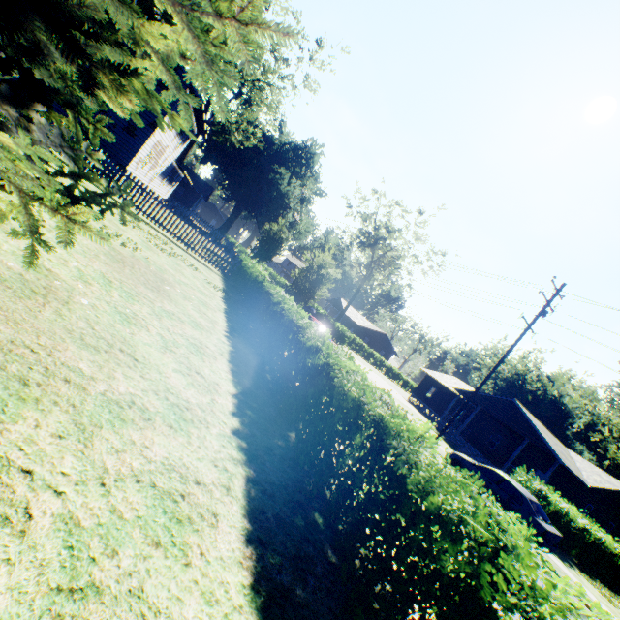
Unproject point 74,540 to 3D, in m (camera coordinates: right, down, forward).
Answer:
(-1.61, 1.57, 2.12)

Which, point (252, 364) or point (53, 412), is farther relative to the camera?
point (252, 364)

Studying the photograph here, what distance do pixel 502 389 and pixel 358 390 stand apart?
6585cm

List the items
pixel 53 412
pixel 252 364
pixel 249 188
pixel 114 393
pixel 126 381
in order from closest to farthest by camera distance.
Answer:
pixel 53 412 < pixel 114 393 < pixel 126 381 < pixel 252 364 < pixel 249 188

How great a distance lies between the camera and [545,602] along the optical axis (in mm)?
2193

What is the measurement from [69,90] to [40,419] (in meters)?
5.18

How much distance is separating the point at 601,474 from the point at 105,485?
39165mm

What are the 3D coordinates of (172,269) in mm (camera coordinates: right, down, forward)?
(-5071, -1487, 11469)

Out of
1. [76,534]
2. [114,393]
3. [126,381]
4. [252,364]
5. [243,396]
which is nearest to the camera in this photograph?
[76,534]

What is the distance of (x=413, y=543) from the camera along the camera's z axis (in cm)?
299

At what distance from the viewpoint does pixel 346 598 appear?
11.1ft

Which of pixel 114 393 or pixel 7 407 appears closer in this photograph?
pixel 7 407

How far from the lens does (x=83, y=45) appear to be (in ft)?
9.38

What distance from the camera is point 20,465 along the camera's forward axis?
2.29 meters

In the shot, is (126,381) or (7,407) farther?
(126,381)

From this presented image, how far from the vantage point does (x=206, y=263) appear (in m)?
19.6

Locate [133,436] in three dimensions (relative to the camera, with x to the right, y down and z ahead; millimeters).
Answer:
(-1865, 1333, 3270)

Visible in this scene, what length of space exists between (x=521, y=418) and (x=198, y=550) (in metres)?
31.4

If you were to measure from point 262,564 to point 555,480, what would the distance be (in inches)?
1337

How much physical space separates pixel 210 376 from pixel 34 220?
3621 mm

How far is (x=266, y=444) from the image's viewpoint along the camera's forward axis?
16.7ft

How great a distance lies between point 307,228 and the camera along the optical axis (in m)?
64.6

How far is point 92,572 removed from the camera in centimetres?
204
